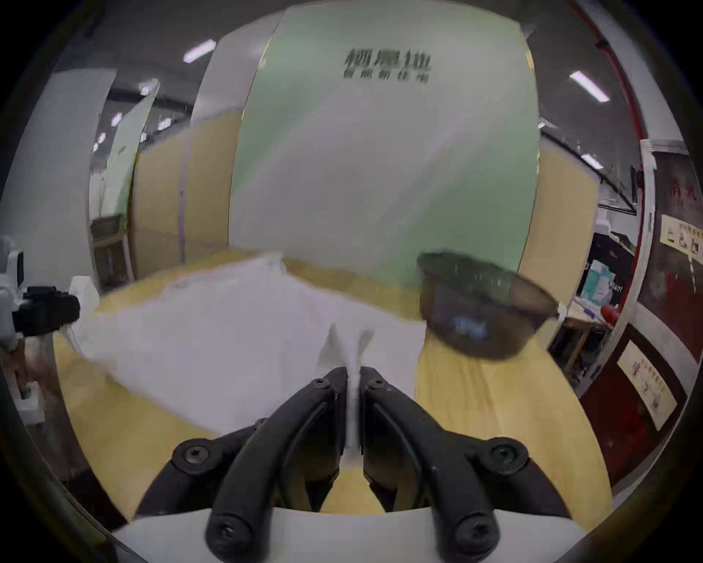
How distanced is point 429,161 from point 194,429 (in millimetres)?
789

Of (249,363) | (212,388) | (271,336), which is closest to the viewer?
(212,388)

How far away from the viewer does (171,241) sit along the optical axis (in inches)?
35.97

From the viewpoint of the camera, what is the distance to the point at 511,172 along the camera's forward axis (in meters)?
0.474

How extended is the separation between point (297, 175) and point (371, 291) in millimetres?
468

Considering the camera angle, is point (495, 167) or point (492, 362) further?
point (495, 167)

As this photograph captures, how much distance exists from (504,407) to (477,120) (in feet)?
2.537

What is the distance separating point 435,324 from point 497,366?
0.167m

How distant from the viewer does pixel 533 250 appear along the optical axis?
0.528 metres

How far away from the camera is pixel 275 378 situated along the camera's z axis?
0.246 metres

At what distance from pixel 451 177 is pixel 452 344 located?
486 millimetres

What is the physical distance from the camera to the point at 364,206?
0.636 meters

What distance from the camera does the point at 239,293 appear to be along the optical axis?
0.429 m

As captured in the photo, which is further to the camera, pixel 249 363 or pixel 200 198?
pixel 200 198

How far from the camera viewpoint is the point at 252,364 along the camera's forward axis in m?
0.263

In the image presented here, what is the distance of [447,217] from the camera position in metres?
0.581

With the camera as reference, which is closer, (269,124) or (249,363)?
(249,363)

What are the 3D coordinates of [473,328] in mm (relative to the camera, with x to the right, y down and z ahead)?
(235, 90, 350)

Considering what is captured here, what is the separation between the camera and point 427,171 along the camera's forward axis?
55.4 centimetres

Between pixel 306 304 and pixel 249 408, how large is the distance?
25.4 cm

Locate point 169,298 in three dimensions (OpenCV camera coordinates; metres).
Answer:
(-0.429, 0.040, 0.365)

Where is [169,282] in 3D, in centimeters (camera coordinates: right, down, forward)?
(-50.4, 0.3, 43.1)

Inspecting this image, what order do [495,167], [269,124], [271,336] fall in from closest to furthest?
[271,336], [495,167], [269,124]
